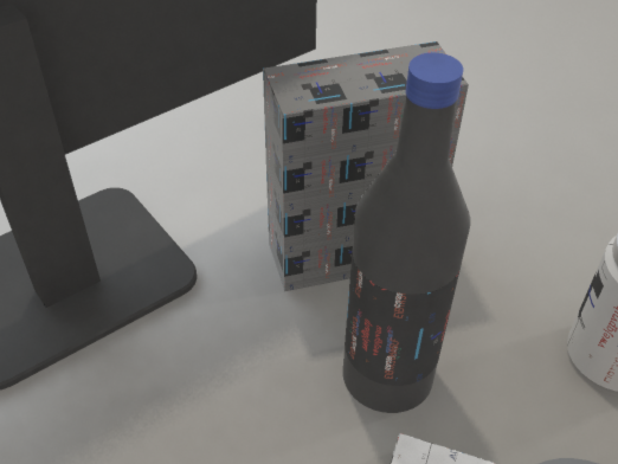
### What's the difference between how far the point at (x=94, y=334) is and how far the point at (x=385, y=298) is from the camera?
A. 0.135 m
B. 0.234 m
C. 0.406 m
A.

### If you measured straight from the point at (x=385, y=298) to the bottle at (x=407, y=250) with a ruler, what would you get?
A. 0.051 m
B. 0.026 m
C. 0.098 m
A.

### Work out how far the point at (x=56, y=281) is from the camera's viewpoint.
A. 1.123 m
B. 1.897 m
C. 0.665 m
C.

